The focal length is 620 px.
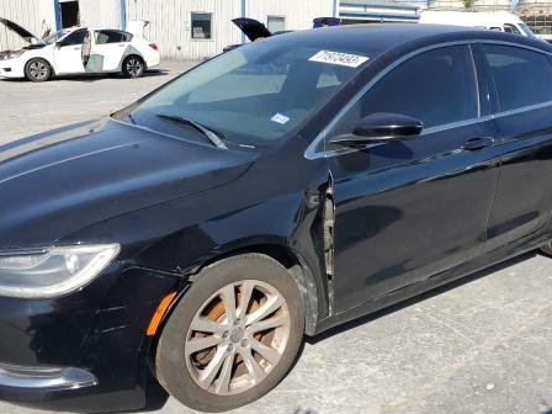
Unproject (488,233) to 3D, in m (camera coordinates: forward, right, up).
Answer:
(3.62, 1.24, -0.16)

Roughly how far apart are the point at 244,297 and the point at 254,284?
2.8 inches

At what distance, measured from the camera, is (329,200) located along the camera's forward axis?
278cm

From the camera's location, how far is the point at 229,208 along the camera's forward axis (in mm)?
2484

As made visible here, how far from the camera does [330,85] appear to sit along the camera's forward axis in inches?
122

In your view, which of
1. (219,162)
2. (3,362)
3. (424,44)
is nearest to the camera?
(3,362)

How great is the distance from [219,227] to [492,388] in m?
1.54

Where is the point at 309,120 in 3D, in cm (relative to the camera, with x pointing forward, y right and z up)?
(289, 16, 40)

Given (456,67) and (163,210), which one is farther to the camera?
(456,67)

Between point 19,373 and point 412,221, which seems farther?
point 412,221

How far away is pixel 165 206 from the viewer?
7.88 feet

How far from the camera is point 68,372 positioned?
227 cm

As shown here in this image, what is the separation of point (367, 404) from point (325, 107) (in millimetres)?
1382

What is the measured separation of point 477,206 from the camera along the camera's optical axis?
347 centimetres

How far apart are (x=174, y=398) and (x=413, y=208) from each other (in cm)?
147

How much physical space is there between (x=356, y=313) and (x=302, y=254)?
554 millimetres

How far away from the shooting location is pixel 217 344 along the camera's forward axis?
258 cm

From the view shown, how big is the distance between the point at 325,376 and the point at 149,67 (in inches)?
687

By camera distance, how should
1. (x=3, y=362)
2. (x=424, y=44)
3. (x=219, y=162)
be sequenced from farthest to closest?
1. (x=424, y=44)
2. (x=219, y=162)
3. (x=3, y=362)

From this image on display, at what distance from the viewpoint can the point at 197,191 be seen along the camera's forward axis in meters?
2.49

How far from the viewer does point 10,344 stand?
7.27ft

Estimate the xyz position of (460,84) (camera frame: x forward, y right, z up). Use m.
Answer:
(3.44, 1.02, 0.68)
